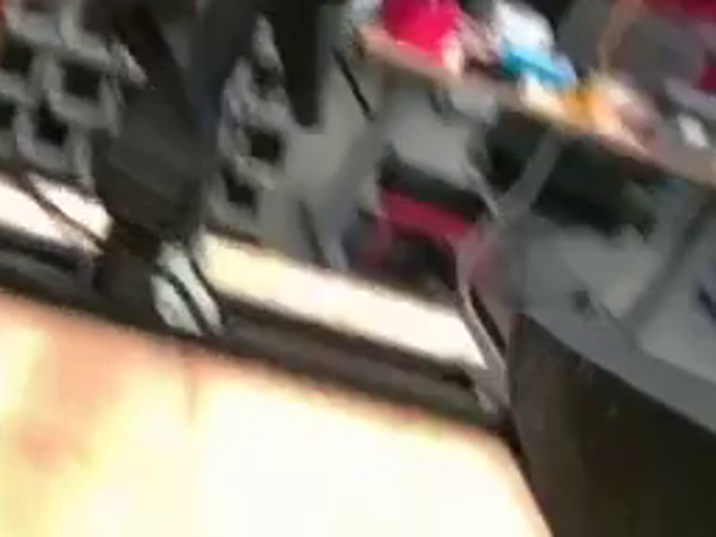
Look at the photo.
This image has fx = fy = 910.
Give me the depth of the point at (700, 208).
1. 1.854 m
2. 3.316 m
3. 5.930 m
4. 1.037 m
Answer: 2
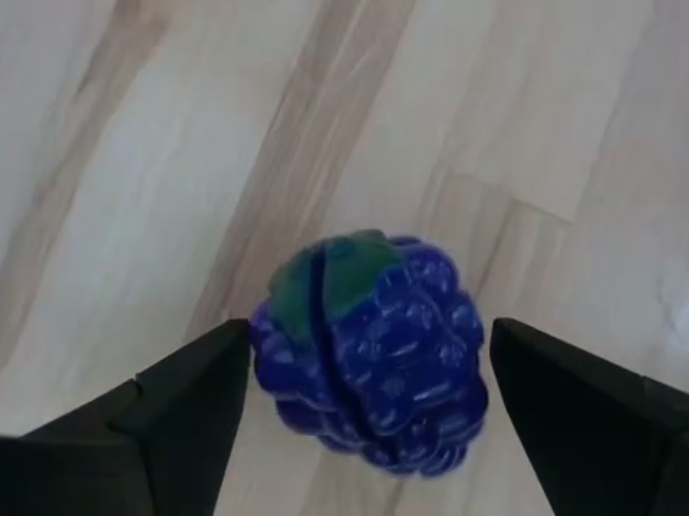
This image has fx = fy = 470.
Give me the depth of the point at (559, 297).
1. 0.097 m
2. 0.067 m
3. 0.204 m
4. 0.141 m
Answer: 4
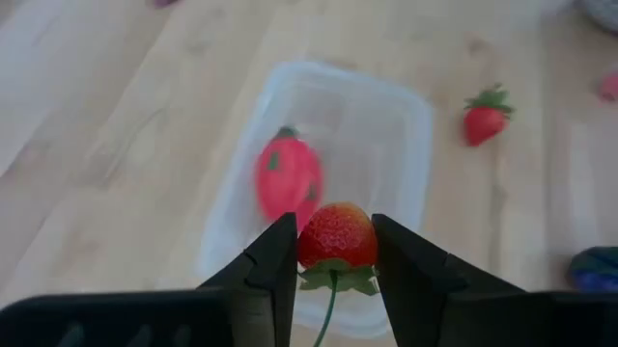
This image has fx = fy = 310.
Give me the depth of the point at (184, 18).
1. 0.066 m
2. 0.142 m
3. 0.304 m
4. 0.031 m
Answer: 3
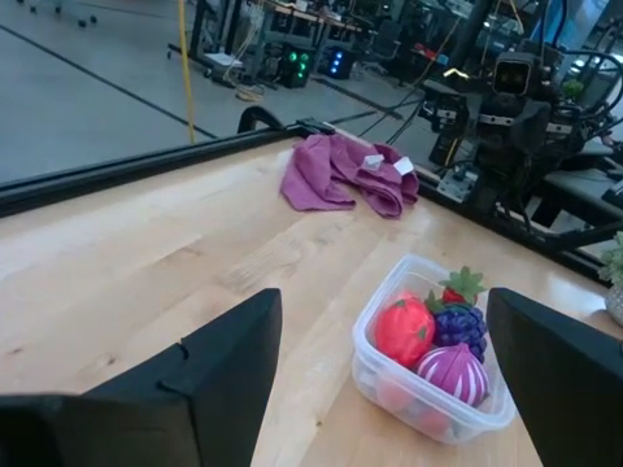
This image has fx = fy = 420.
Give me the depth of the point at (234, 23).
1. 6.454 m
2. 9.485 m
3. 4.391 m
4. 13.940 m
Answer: 3
